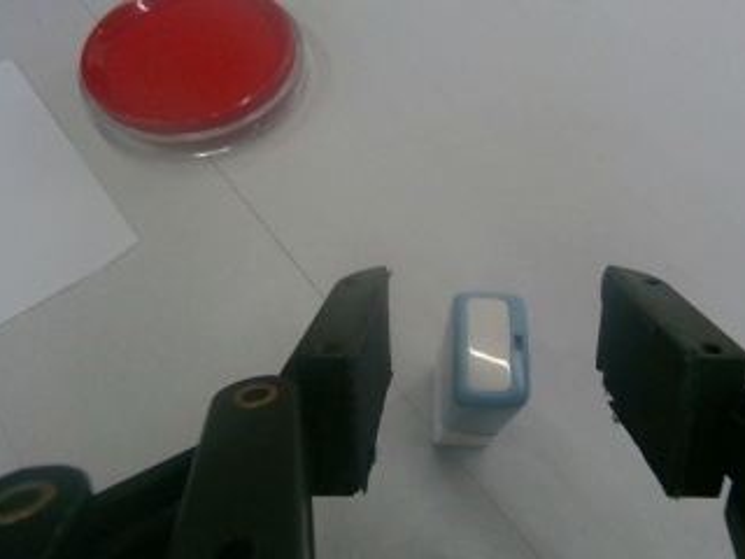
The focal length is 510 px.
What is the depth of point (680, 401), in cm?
7.2
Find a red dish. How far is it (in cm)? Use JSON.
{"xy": [189, 61], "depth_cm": 18.5}
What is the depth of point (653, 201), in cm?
18.3
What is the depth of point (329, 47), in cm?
20.8
